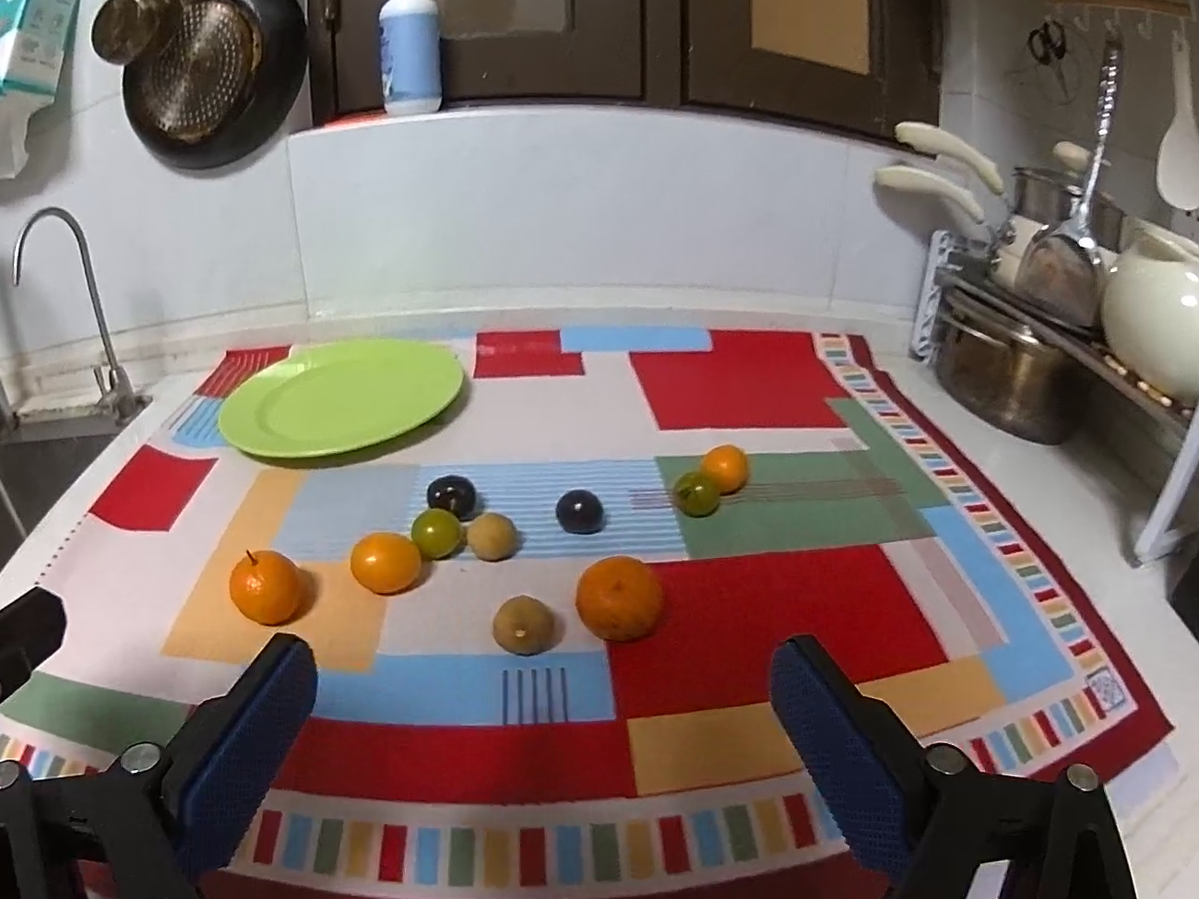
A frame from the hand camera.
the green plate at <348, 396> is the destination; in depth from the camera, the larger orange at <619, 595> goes farther
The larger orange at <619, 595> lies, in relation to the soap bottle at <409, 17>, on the right side of it in the image.
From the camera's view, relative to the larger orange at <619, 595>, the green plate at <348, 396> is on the left.
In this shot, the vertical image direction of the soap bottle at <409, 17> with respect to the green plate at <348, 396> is up.
